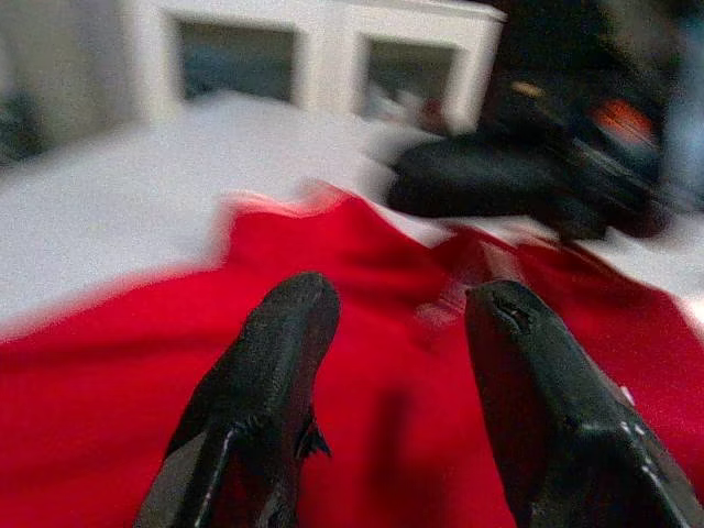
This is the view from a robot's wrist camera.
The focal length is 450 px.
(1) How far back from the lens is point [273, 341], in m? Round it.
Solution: 0.07 m.
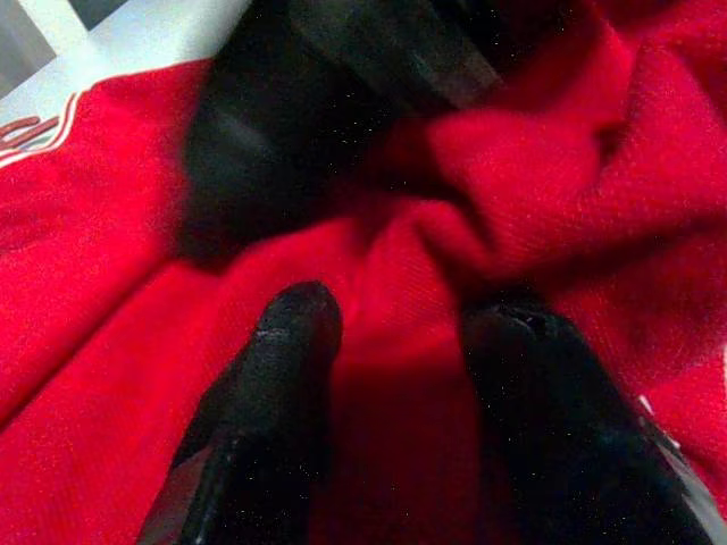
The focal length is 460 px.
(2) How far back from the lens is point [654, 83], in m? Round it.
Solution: 0.07 m.
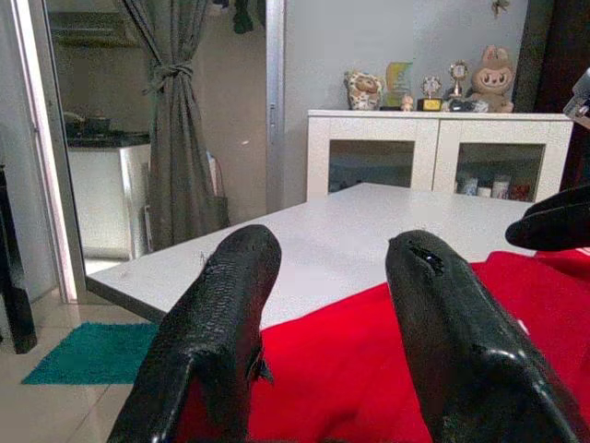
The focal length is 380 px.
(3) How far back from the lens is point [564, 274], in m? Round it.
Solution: 0.32 m.
